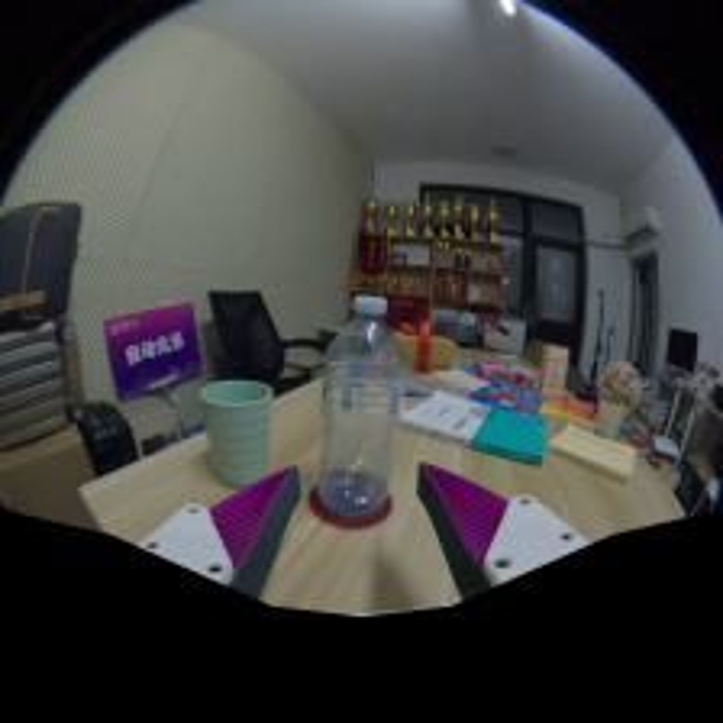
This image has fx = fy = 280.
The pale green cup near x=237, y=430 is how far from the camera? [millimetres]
The depth is 264 millimetres.

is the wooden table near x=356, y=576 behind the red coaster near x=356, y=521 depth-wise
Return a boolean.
false

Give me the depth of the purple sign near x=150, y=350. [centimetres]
The depth is 120.3 centimetres.

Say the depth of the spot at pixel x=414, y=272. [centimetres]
Roughly 324.5 centimetres.

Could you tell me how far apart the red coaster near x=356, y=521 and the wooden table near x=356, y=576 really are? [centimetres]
~7.1 centimetres

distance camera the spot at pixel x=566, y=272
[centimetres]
That's 280.4 centimetres.

